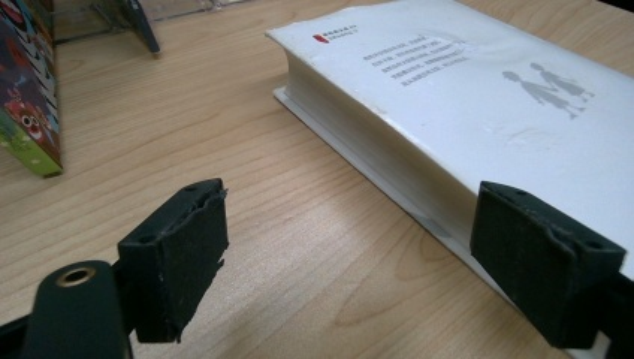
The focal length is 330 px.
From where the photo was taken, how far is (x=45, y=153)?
136 millimetres

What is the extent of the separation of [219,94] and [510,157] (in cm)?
15.8

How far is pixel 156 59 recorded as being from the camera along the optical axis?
0.216 meters

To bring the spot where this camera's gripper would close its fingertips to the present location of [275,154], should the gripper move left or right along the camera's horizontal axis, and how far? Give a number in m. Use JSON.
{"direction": "left", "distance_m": 0.031}

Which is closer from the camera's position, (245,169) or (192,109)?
(245,169)

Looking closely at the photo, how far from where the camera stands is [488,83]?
0.501 feet

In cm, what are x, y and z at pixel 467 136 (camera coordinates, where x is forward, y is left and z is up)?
(12.1, -5.6, 1.6)

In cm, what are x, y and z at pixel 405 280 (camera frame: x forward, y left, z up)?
(12.7, -3.5, -3.9)

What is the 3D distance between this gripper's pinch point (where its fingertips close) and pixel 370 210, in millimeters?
39

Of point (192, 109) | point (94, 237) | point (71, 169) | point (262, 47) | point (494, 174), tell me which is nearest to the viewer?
point (494, 174)

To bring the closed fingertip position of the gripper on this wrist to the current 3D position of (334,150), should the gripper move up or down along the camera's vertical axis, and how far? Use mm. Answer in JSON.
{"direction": "up", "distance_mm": 23}

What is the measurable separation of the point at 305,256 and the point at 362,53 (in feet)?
0.336

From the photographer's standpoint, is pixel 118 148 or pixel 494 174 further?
pixel 118 148

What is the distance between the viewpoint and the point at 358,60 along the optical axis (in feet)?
0.507

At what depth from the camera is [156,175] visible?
0.497 ft

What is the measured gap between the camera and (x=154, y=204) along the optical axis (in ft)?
0.464

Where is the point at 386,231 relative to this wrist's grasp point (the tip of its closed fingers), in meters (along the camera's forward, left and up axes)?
(0.029, -0.020, -0.015)

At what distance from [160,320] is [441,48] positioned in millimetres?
175

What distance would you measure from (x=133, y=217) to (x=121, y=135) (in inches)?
2.15

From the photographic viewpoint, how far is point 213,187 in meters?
0.086

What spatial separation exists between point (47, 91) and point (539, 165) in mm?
226

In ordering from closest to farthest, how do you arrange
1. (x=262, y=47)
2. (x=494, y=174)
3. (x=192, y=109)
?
(x=494, y=174) < (x=192, y=109) < (x=262, y=47)

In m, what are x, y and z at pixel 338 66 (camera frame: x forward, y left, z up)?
(0.148, -0.009, 0.052)

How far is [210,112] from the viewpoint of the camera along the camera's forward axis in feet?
0.605

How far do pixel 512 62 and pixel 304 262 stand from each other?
14.9 centimetres

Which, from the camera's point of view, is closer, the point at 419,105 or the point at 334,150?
the point at 419,105

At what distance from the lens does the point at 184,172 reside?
154 mm
